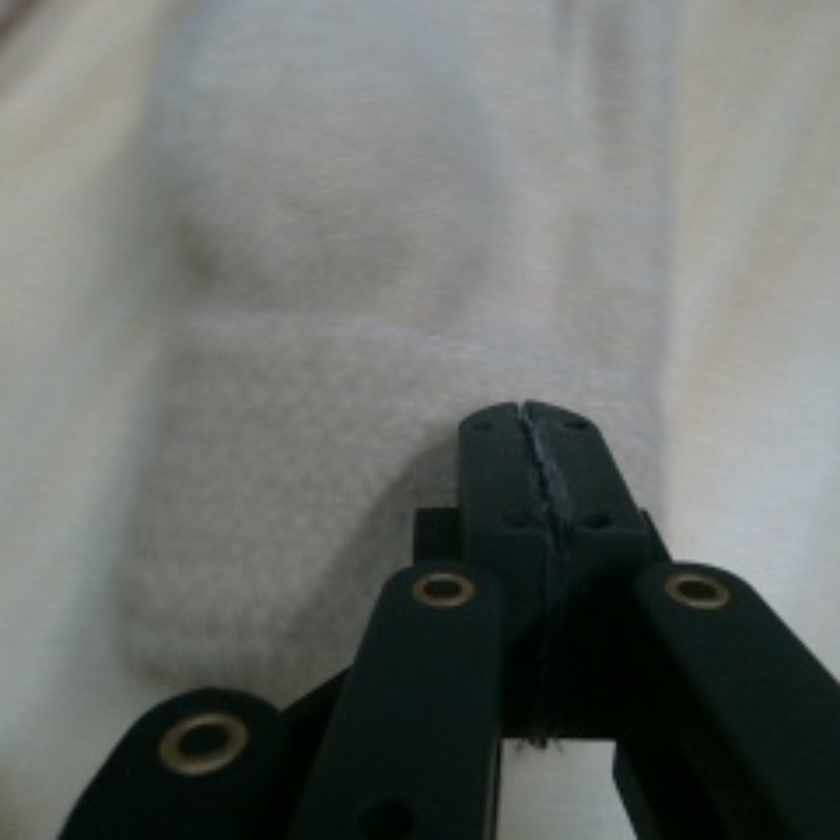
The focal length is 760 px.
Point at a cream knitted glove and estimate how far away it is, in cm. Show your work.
Position in the image: (414, 148)
Endpoints: (180, 336), (659, 358)
Size in the image = sqrt((659 - 180)^2 + (358 - 336)^2) = 480 px
Real size ≈ 8.3 cm
Depth = focal length * real size / size in the image = 760 * 8.3 / 480 = 13.1 cm
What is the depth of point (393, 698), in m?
0.06
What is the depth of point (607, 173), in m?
0.15
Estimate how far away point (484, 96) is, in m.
0.15
